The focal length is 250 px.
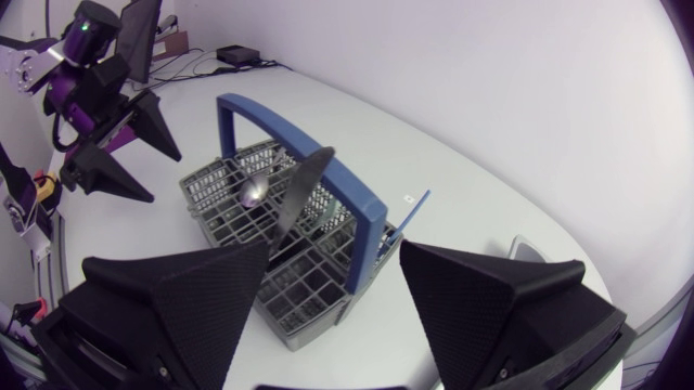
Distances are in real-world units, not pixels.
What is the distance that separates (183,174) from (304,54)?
646mm

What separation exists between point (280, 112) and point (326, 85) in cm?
26.7

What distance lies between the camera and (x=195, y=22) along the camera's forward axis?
1351mm

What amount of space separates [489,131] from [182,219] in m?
0.689

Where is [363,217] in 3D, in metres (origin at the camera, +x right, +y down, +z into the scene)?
(0.015, 0.019, 0.135)

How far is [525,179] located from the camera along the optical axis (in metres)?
0.499

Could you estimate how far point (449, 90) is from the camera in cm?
55.1

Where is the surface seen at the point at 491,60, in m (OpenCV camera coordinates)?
(0.358, -0.284, 0.436)

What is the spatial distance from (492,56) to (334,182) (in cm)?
54.5

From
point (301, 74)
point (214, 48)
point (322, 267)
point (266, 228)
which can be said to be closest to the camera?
point (322, 267)

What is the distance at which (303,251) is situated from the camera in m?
0.208

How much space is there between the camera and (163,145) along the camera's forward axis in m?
0.235

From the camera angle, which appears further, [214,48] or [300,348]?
[214,48]

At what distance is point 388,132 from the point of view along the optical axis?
2.029ft

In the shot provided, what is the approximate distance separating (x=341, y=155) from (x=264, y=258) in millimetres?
436

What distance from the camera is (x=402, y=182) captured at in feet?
1.576

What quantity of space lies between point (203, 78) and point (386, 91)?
2.285ft

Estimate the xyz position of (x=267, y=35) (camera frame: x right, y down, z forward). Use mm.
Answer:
(-305, -647, 910)

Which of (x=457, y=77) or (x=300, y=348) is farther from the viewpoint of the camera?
(x=457, y=77)

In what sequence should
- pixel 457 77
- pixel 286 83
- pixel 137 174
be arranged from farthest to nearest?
1. pixel 286 83
2. pixel 457 77
3. pixel 137 174

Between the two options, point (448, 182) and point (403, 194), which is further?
point (448, 182)

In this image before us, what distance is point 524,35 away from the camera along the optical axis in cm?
34.7

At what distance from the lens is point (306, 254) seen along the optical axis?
206mm
